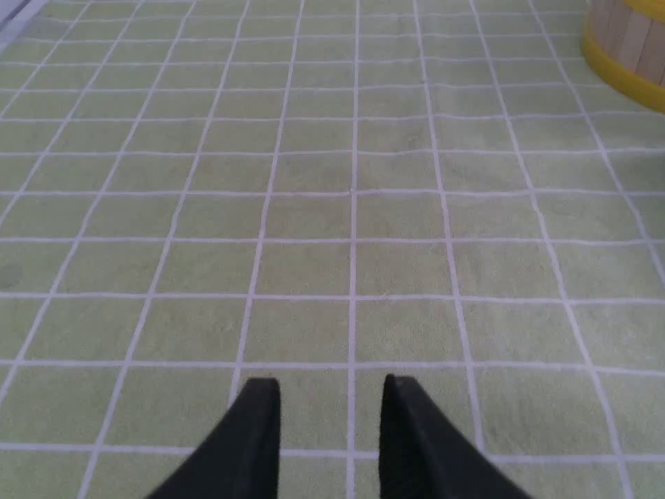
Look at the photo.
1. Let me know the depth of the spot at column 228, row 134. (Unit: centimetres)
Depth: 39.1 centimetres.
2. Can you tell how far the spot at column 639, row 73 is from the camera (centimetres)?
40.1 centimetres or so.
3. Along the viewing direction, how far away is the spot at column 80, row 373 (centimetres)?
That's 25.8 centimetres.
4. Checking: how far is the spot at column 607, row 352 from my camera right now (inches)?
Maybe 10.3 inches.
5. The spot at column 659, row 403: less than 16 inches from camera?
yep
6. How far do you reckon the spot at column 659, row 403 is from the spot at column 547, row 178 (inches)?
Estimated: 5.7 inches.
